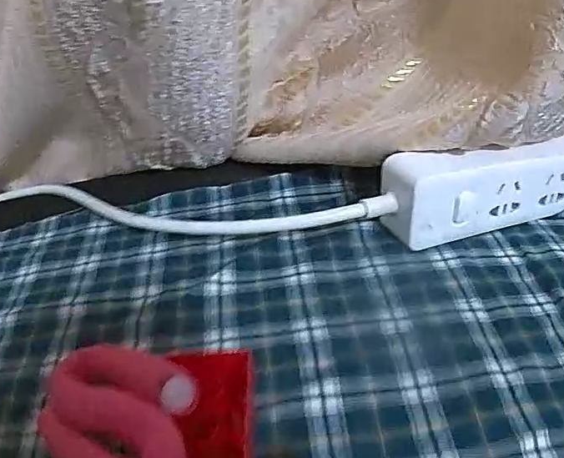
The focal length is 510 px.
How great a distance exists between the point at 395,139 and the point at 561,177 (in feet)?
0.359

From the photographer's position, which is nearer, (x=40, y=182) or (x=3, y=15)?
(x=3, y=15)

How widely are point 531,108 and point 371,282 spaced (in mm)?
119

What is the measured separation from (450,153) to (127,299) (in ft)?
0.597

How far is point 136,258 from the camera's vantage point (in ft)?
0.901

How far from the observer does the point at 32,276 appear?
0.270m

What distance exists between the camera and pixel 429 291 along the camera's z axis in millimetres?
236

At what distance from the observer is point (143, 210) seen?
318mm

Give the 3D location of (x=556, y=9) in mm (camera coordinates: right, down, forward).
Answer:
(126, -112, 202)

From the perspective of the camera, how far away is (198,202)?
0.319m

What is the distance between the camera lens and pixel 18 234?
0.314 m

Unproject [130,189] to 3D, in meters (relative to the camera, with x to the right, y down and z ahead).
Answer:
(-0.099, -0.029, 0.333)

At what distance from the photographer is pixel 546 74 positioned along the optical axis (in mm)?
213

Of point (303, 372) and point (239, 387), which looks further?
point (303, 372)

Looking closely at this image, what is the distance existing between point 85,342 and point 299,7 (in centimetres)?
20.8

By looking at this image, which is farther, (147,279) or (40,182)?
(40,182)

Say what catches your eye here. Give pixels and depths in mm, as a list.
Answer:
- red flat brick [217, 442]: 145 mm

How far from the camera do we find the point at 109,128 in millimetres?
314
